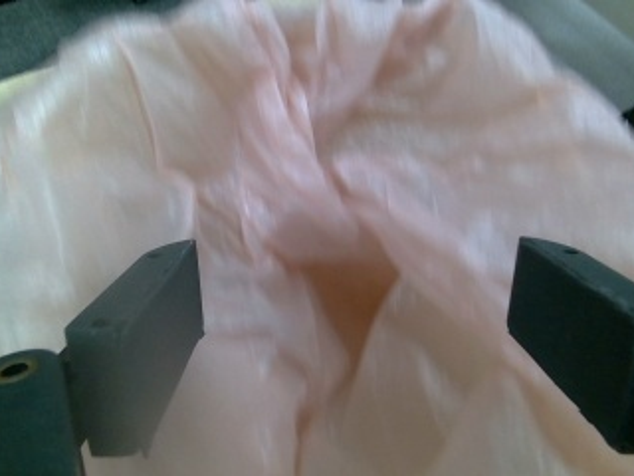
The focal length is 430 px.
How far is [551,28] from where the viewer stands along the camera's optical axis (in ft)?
5.391

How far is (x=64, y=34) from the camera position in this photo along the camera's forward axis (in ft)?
4.648

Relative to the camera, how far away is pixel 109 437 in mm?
64

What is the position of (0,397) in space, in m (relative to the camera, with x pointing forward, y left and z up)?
(0.053, 0.039, -0.020)

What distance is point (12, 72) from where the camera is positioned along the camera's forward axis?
1.336 metres

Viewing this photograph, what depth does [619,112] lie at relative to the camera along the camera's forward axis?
4.856 ft

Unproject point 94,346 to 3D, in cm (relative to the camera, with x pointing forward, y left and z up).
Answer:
(6.0, 3.1, -1.5)

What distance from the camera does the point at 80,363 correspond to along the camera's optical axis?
6.1 cm

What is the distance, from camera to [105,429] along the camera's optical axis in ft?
0.207

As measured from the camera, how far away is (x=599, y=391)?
0.069 meters

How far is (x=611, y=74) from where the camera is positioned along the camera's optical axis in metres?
1.555

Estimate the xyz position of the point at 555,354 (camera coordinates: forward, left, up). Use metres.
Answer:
(0.080, -0.044, -0.022)
